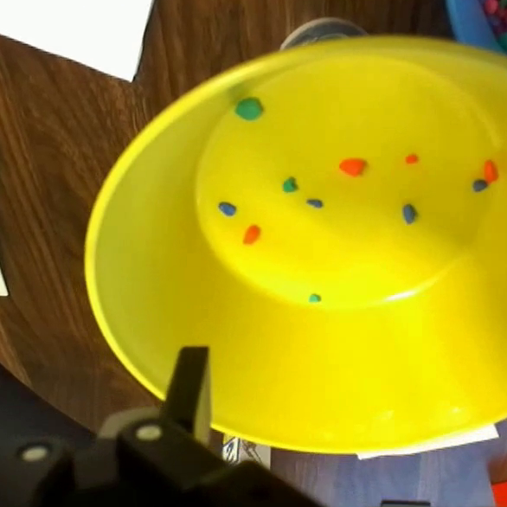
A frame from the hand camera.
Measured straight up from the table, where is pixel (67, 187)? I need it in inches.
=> 0.0
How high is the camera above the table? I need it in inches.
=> 12.9
